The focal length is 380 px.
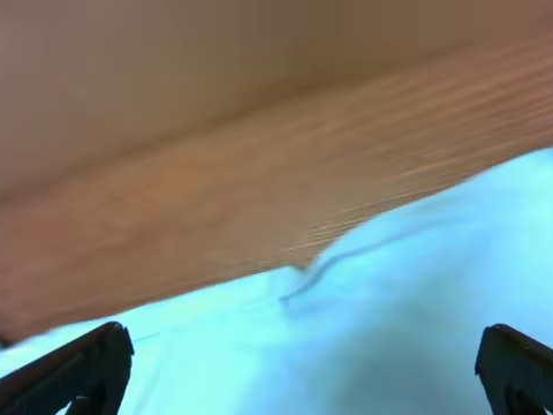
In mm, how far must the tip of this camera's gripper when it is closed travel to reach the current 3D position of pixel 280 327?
158

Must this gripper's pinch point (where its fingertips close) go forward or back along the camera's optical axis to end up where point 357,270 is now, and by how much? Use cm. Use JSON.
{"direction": "forward", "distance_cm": 14.7}

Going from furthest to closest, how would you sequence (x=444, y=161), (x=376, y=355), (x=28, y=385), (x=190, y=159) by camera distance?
(x=190, y=159)
(x=444, y=161)
(x=376, y=355)
(x=28, y=385)

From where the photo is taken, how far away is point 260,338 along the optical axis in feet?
0.812

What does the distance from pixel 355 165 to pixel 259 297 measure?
0.377 ft

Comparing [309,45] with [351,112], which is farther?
[351,112]

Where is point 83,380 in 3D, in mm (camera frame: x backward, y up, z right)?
(-79, -35, -39)

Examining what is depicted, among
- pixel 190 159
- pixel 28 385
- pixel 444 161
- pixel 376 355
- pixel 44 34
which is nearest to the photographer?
pixel 28 385

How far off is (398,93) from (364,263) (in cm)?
13.2

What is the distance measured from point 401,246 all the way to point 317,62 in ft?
0.447

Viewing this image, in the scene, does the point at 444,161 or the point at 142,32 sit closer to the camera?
the point at 142,32

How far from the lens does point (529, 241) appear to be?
21.9 cm

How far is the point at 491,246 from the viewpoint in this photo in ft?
0.736

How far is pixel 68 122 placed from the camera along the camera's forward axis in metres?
0.263

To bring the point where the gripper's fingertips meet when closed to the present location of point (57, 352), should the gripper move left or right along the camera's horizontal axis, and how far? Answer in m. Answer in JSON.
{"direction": "left", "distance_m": 0.051}

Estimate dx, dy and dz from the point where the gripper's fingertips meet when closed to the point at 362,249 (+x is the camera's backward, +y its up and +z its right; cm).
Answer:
(-14.7, 0.7, 5.0)

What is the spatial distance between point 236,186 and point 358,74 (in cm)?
12.5

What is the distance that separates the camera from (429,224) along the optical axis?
236 mm

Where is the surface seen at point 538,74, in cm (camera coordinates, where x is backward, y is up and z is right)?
(-25.2, 9.5, 18.8)

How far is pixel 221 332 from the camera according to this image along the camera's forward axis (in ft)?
0.840

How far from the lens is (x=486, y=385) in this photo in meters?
0.089

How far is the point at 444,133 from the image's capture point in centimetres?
25.7

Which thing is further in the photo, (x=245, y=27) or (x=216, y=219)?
(x=216, y=219)

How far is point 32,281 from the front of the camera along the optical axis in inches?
12.20

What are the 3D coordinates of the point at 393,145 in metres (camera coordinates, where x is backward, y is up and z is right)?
(-0.264, 0.044, 0.085)

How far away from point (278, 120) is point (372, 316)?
16.2 cm

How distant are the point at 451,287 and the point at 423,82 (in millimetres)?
152
